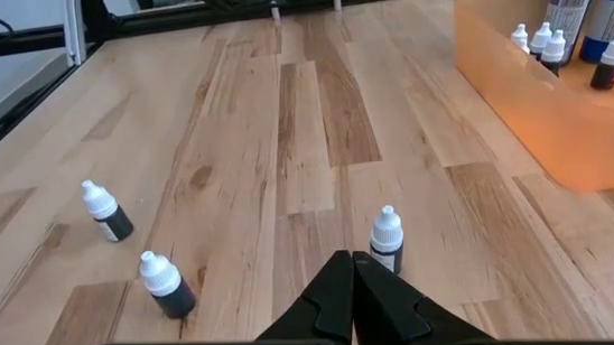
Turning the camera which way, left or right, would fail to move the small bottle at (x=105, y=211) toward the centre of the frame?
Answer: right
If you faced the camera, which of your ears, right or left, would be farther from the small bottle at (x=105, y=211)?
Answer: left
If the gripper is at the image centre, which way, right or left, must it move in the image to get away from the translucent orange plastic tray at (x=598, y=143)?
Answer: left
